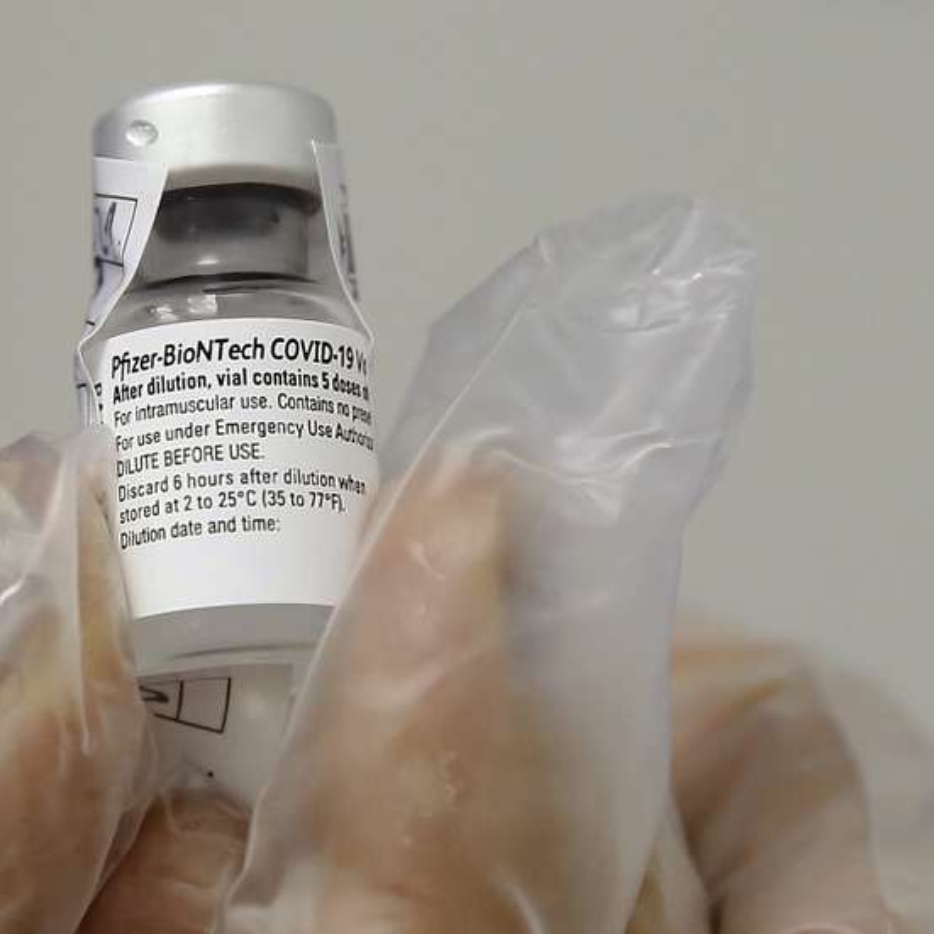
Query: What gripper opening do I need for the vaccine vial at [229, 373]? Measure in cm.
Result: 1.6
Query: What does the metal vial cap at [221, 133] measure lengthwise? Measure in cm.
Result: 1.4
Query: Roughly how long would you say the vaccine vial at [229, 373] is? Measure in cm.
Result: 3.2
